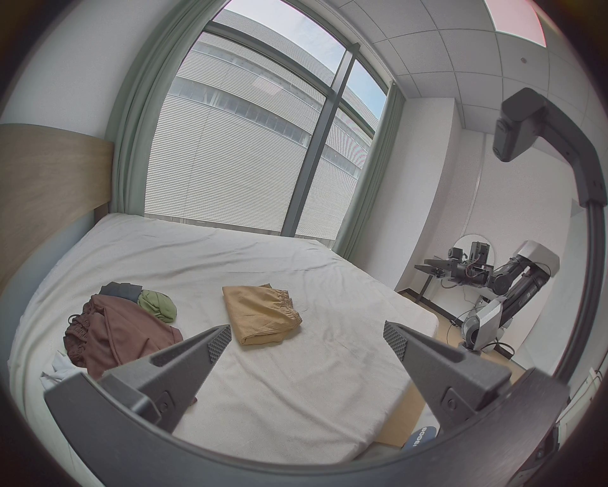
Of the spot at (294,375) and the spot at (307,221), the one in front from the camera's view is the spot at (294,375).
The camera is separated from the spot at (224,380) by 0.29 m.
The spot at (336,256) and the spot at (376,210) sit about 1.09 m from each other.
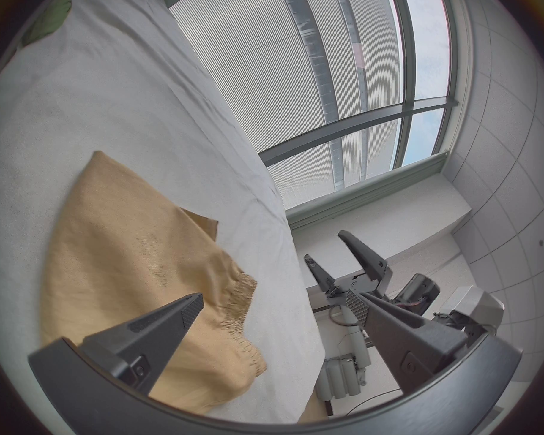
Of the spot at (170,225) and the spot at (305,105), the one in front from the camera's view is the spot at (170,225).
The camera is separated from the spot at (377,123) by 1.11 m.
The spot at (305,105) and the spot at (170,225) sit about 1.34 m from each other.
